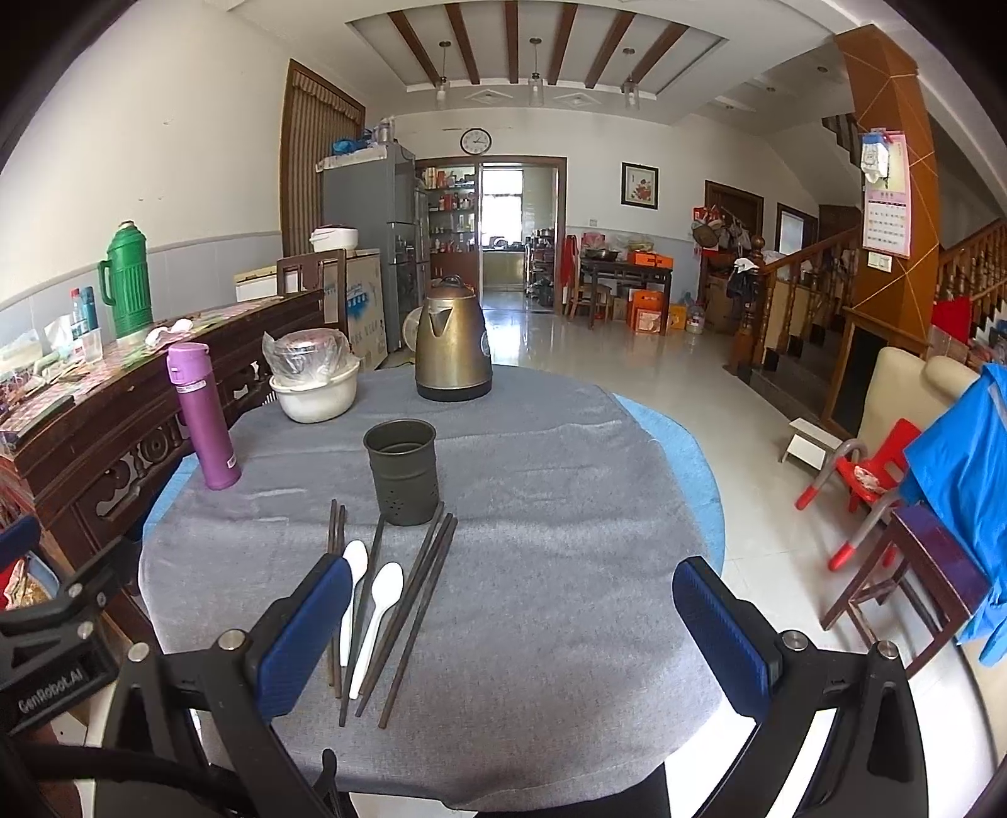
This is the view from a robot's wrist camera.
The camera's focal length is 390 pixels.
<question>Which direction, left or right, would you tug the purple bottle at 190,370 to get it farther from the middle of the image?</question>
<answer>left</answer>
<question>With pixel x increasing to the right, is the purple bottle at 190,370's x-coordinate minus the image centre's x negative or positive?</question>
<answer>negative</answer>
